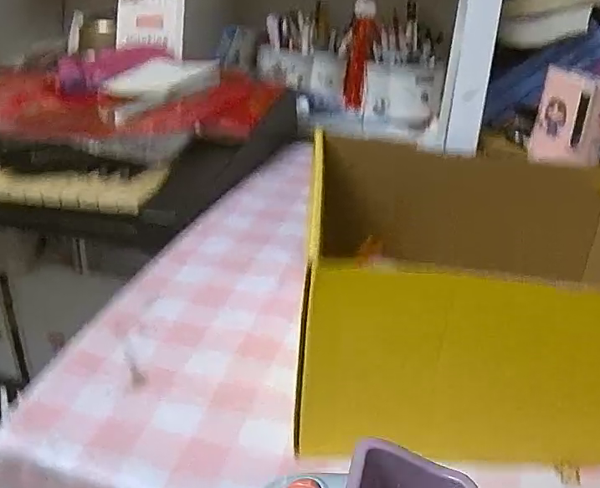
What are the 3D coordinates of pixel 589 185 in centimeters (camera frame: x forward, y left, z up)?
(45.6, -22.5, 5.4)

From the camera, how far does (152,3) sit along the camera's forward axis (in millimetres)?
900

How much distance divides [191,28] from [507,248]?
61.3cm

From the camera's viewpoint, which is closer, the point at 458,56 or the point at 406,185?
the point at 406,185

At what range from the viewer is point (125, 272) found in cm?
109.1

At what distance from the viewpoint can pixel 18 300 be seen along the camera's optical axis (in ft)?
3.843

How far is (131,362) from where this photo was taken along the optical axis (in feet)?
1.252

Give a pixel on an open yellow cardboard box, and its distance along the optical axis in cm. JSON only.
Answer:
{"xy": [501, 344], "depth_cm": 27.6}

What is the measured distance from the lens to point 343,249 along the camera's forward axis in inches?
19.15

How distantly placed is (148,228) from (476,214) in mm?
295

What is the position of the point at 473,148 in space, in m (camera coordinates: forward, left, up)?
(0.753, -0.211, 0.123)

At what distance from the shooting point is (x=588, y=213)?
0.464 m

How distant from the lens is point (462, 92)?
28.86 inches

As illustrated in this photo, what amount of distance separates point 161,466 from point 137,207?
0.321 m

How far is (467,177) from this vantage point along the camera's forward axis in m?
0.460

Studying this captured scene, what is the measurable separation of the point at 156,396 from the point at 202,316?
0.089 metres

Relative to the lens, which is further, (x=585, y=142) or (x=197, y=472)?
(x=585, y=142)

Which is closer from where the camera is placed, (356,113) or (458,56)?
(458,56)
